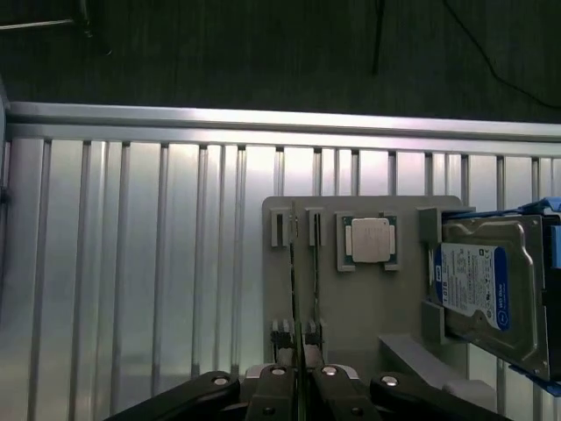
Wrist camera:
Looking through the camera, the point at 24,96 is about 117.2 cm away.
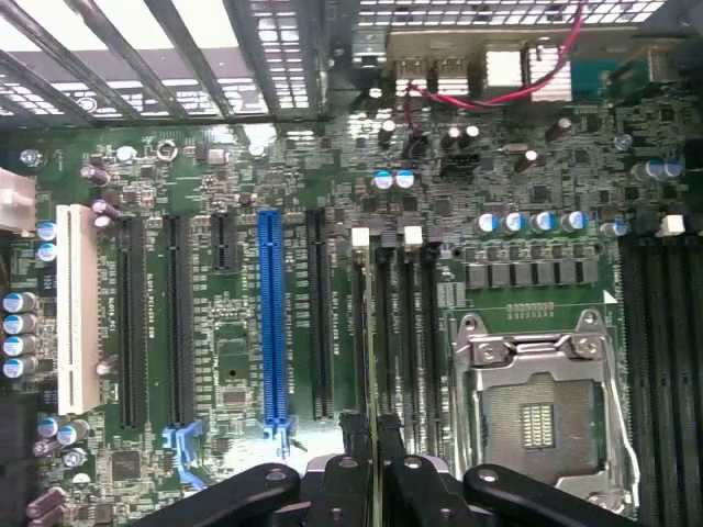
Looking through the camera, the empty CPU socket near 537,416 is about 19.2 cm away.
